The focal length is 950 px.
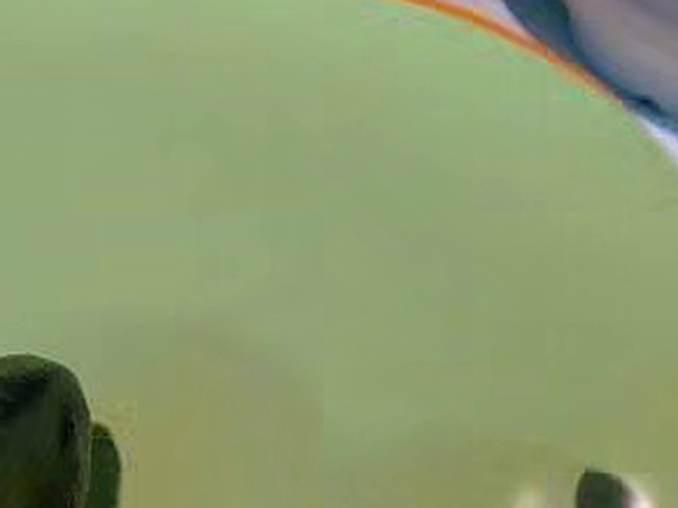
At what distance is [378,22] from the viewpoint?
20.3 cm

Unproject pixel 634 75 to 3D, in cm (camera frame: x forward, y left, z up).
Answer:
(28.5, -8.8, 5.3)

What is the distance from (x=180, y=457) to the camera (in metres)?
0.11

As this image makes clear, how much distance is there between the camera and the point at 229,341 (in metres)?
0.13

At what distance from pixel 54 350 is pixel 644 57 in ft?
0.70

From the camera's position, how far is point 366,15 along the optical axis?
0.20 m

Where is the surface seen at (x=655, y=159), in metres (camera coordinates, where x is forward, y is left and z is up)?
(0.193, -0.064, 0.019)

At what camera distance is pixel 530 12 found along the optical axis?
12.35 inches

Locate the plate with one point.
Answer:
(161, 229)

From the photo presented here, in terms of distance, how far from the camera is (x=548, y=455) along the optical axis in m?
0.13

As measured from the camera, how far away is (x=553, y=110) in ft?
0.65

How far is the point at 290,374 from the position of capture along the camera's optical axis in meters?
0.13
